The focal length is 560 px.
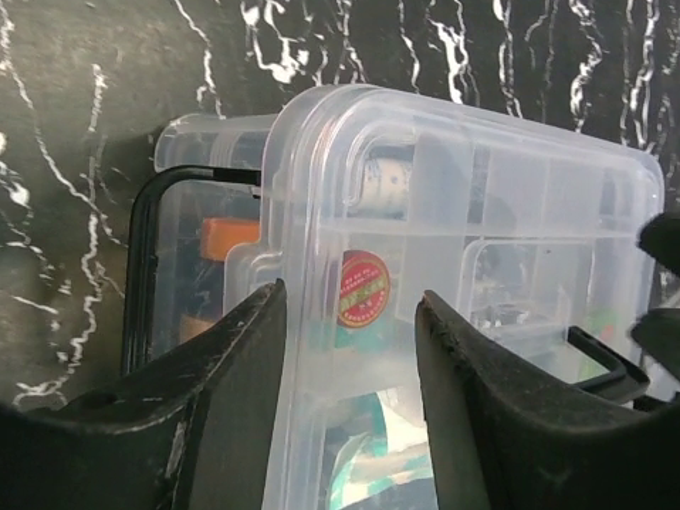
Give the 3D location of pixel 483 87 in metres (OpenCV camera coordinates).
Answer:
(0.099, -0.115, 0.375)

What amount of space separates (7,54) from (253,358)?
0.568ft

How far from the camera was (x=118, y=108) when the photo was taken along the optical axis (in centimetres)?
23.3

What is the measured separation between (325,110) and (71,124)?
129 mm

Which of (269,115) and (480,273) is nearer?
(480,273)

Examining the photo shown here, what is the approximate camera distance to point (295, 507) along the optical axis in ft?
0.529

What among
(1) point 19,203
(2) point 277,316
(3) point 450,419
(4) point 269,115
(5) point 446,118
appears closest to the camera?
(3) point 450,419

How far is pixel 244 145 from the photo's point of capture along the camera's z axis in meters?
0.199

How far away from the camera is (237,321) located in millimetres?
113

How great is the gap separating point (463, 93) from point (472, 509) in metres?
0.328

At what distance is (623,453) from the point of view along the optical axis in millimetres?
40

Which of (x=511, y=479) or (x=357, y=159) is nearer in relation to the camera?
(x=511, y=479)

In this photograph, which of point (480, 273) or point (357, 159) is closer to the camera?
point (357, 159)

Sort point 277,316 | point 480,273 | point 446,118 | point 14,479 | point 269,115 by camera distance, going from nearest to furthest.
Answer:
point 14,479
point 277,316
point 446,118
point 480,273
point 269,115

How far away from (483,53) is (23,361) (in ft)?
1.053

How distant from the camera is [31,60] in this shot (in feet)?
0.689

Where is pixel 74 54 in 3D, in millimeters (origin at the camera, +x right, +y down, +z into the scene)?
(-106, -80, 219)

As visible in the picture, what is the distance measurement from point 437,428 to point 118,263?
0.600 feet

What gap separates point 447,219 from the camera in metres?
0.179

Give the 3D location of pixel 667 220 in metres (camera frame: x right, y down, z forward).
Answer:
(0.112, -0.012, 0.186)

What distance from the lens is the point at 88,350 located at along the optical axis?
0.244 meters

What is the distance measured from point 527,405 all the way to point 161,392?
0.049 metres

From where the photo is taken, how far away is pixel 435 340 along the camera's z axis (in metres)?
0.109
